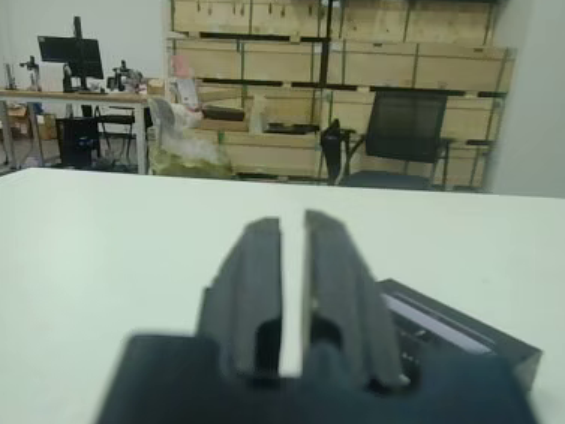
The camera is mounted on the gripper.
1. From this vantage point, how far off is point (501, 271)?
~0.40 m
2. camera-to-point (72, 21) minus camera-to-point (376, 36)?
~0.71 m
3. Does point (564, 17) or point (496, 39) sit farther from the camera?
point (496, 39)
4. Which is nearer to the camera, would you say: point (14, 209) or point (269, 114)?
point (14, 209)
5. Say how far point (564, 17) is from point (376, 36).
~1.02 m
